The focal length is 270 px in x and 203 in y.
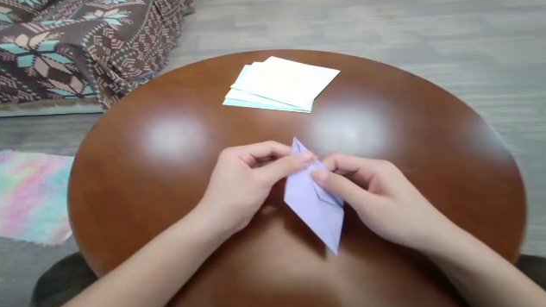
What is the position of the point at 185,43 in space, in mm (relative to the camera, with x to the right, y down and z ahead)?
(-649, -1092, 1856)

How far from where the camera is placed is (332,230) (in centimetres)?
26.5

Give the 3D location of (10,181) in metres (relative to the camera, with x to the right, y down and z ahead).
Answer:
(-1.134, 0.166, 1.087)

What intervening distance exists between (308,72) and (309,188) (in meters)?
0.342

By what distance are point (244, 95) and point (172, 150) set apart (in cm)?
17.6

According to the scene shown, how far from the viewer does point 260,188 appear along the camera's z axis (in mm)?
238

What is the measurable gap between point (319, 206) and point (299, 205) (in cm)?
1.8

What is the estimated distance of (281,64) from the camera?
517 millimetres

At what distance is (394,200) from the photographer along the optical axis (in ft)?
0.763

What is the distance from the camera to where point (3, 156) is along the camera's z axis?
118.7 cm

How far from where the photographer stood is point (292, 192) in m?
0.261

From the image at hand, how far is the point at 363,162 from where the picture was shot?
258mm

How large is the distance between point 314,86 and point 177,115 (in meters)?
0.248

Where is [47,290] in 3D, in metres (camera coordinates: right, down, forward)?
(-0.261, 0.210, 0.317)

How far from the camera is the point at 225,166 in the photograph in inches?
10.12

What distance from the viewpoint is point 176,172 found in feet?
1.184
